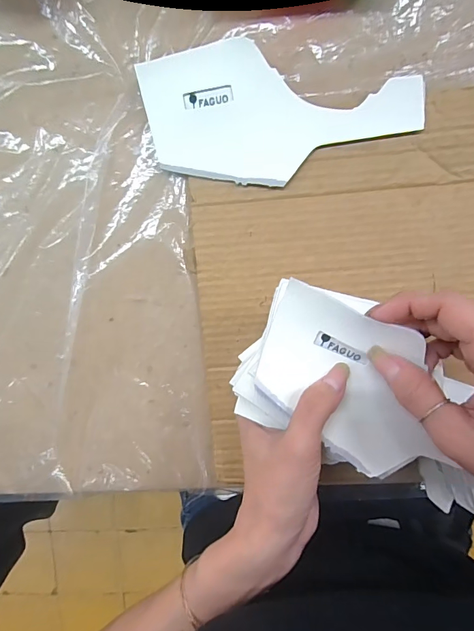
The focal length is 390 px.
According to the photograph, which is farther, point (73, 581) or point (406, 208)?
point (73, 581)

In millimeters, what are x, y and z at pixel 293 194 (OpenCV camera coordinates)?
(42, -90, 289)

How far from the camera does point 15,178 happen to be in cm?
30.0

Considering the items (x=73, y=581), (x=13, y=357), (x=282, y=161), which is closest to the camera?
(x=282, y=161)

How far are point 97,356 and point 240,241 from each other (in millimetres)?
147

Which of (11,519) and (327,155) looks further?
(11,519)

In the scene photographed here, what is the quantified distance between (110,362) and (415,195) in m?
0.27

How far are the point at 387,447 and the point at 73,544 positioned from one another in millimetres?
1202

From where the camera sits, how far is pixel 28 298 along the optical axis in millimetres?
312

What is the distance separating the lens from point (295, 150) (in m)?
0.28

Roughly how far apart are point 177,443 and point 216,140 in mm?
238

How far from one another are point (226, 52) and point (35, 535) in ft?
4.22

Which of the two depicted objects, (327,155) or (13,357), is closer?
(327,155)

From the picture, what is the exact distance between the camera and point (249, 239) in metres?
0.30

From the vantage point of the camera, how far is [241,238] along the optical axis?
0.969 feet

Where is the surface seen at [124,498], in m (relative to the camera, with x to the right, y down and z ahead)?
(-0.315, 0.511, 1.089)

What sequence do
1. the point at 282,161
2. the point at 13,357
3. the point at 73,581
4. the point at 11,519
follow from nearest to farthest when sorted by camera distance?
1. the point at 282,161
2. the point at 13,357
3. the point at 11,519
4. the point at 73,581

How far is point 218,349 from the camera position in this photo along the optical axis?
0.31 metres

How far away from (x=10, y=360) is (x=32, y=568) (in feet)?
3.72

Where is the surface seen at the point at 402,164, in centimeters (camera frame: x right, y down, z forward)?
(12.1, -11.0, 28.4)

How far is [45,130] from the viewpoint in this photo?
29.4 centimetres

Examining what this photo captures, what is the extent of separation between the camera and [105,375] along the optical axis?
31.6cm

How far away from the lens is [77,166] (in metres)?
0.30
